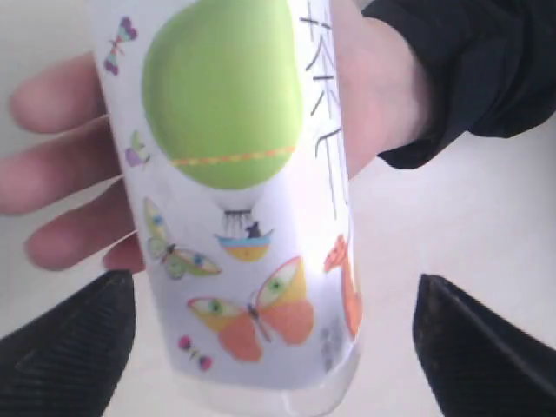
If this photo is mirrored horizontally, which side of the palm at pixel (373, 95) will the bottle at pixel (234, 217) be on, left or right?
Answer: right
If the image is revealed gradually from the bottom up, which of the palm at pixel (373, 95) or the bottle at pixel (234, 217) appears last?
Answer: the palm
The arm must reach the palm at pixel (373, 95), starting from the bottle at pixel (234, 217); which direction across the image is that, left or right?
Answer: right
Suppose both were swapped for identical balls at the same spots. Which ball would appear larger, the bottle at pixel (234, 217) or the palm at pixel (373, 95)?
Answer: the bottle
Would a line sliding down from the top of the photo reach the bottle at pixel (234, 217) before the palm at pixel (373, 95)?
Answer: no
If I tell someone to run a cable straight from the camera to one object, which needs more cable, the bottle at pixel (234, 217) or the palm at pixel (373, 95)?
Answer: the palm
